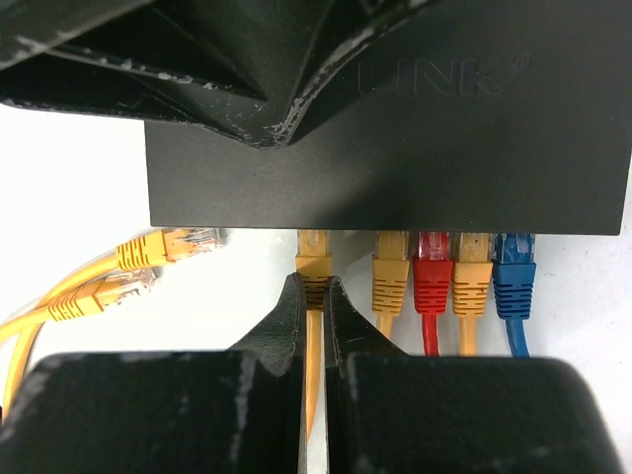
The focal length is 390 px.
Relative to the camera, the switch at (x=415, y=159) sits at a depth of 124 mm.
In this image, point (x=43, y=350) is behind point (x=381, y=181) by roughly 52 mm.
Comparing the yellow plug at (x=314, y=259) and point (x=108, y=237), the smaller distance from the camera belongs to the yellow plug at (x=314, y=259).
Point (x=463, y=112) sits 121 mm from the camera.
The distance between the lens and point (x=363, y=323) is 96 mm.
